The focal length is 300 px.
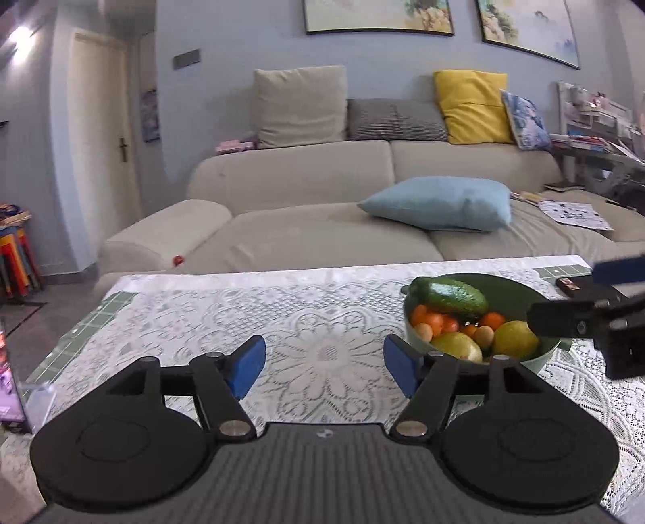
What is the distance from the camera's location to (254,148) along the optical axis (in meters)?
1.39

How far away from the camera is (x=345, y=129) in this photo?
1339mm

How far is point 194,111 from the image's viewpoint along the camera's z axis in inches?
54.60

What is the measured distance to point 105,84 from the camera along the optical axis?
184.4 cm

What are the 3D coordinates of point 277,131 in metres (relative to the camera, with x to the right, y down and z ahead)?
(-0.224, -0.658, 1.322)

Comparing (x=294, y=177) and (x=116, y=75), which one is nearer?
(x=294, y=177)

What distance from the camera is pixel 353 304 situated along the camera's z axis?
0.51 m

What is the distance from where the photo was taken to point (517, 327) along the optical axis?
0.30 meters

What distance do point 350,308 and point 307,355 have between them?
0.13 m

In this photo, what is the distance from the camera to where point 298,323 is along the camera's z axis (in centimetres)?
46.8

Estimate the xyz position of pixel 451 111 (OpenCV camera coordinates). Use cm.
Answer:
(62.9, -77.6, 124.1)

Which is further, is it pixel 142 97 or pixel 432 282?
pixel 142 97

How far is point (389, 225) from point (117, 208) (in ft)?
8.62

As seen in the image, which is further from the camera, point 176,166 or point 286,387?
point 176,166

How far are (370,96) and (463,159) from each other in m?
0.56

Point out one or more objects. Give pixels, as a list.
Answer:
- lace tablecloth (315, 323)

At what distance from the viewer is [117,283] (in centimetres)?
66.2

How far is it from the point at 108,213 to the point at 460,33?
3015mm
